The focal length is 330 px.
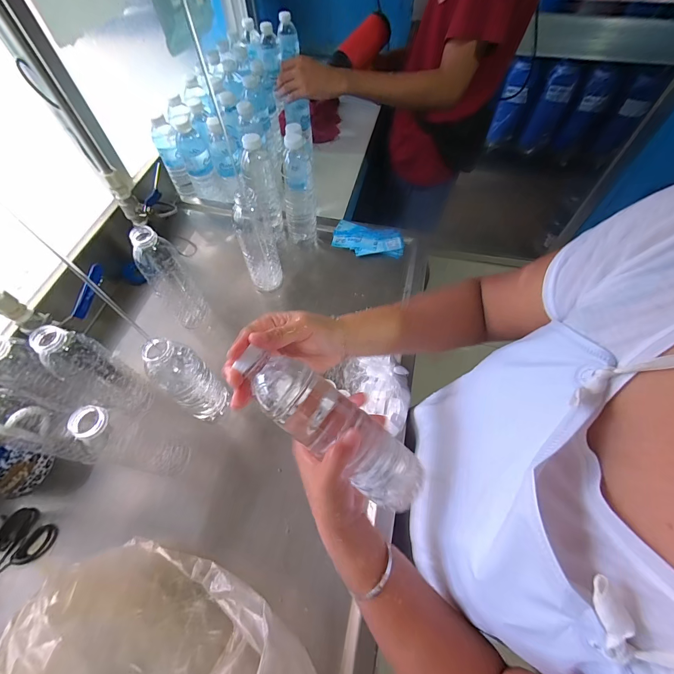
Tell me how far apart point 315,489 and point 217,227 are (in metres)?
0.742

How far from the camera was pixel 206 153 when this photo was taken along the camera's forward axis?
0.708 m

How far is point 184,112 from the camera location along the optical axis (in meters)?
0.744

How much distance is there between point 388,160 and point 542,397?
3.052 feet

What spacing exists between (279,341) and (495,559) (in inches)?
9.22

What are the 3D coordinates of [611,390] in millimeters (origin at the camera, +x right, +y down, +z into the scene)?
(174, 34, 208)

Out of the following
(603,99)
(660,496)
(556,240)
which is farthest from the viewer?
(603,99)

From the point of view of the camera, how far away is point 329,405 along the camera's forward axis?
31.3 centimetres

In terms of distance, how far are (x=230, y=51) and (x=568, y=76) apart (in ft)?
5.993

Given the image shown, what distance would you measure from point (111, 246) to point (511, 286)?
722 mm

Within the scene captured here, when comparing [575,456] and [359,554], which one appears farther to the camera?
[359,554]

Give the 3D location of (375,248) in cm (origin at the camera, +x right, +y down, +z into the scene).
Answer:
(8.1, -18.6, 69.3)

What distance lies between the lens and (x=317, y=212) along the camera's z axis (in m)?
0.815

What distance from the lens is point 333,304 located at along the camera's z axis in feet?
2.062

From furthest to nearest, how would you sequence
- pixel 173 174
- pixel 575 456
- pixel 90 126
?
pixel 173 174, pixel 90 126, pixel 575 456

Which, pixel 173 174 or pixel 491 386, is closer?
pixel 491 386

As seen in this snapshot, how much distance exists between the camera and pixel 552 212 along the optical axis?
169.6cm

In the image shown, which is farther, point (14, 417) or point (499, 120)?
point (499, 120)

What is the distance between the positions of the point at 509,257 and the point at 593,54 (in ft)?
2.801

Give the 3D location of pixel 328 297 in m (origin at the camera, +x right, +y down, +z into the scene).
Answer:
(-0.017, -0.075, 0.628)

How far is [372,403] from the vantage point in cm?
50.4

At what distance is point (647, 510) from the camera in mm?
173

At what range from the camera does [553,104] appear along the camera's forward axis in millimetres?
1872
